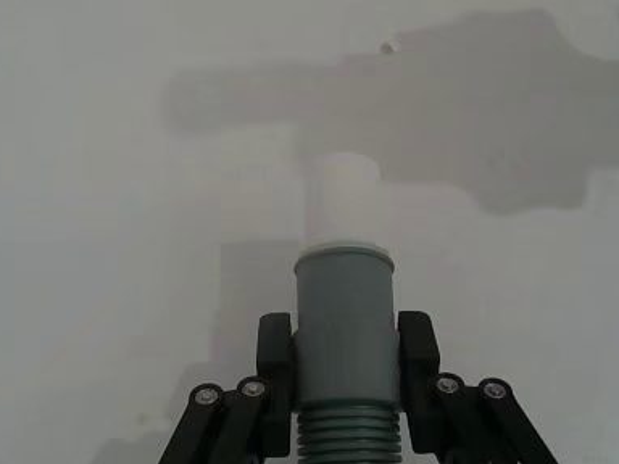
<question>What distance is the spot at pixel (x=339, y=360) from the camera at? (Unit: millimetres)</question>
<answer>Maybe 144 mm.</answer>
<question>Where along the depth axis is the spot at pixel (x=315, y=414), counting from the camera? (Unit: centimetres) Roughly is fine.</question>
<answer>Maybe 14 cm.</answer>
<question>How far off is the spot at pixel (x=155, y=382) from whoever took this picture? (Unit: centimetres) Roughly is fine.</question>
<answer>It's roughly 17 cm from the lens.</answer>
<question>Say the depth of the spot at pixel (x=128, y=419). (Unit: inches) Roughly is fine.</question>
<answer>Estimated at 7 in.</answer>
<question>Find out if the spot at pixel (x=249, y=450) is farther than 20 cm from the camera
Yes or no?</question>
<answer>no</answer>
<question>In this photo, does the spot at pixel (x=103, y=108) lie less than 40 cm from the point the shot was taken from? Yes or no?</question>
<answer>yes</answer>
